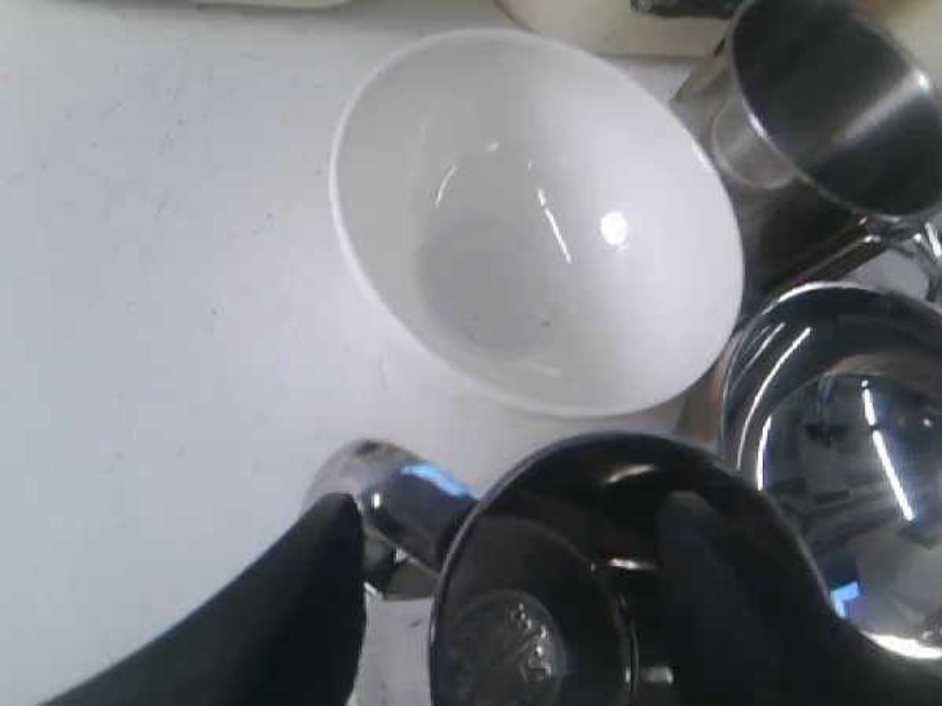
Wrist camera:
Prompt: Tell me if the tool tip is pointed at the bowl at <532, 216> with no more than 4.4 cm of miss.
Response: Yes.

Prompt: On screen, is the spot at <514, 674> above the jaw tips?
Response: No.

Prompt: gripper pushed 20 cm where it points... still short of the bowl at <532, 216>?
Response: No.

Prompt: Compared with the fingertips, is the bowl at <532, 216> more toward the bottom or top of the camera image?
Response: Top.

